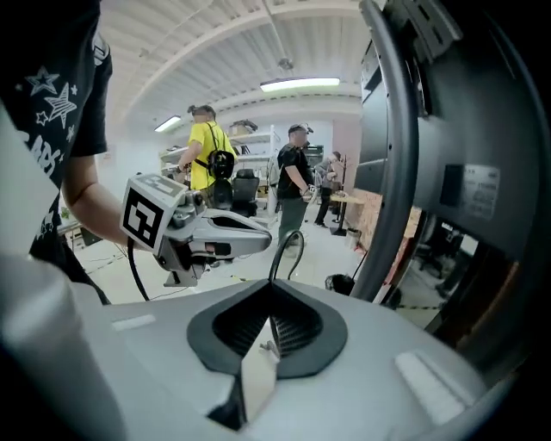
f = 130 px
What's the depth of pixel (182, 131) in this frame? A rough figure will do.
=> about 10 ft
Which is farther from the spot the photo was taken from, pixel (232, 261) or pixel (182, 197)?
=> pixel (232, 261)
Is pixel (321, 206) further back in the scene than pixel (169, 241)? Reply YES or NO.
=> YES
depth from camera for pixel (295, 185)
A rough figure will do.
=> about 4 ft
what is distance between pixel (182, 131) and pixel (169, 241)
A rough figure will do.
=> about 15 ft
